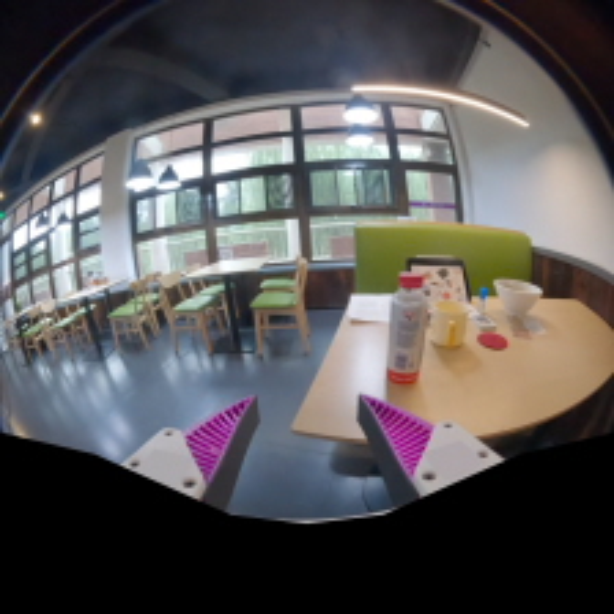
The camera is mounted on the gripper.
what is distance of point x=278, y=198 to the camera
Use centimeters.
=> About 299.6 centimeters.
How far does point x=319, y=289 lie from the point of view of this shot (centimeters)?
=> Looks like 312.7 centimeters.
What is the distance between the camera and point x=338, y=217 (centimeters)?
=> About 306.0 centimeters.
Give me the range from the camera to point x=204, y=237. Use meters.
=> 3.076 meters or so.
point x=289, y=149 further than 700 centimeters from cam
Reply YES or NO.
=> NO
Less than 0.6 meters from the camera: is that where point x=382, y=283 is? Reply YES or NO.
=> NO
